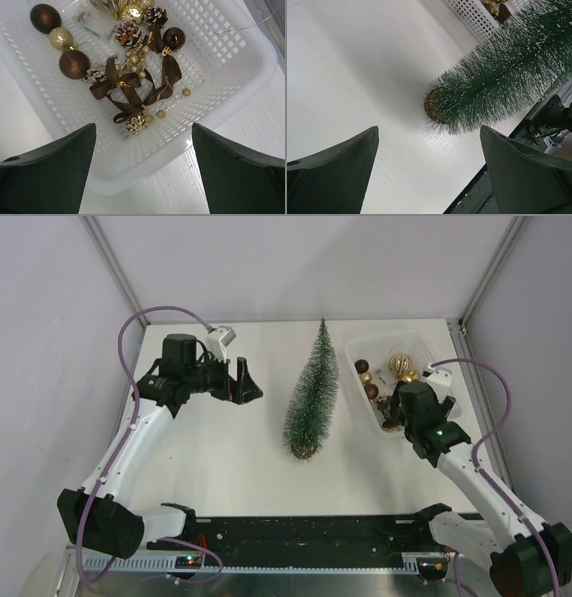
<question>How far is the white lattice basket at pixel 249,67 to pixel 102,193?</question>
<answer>~0.225 meters</answer>
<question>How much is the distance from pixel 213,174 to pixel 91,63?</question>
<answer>~0.270 meters</answer>
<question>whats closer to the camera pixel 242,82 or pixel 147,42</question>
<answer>Pixel 242,82.</answer>
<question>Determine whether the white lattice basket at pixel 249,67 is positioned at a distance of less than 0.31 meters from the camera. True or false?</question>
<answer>True</answer>
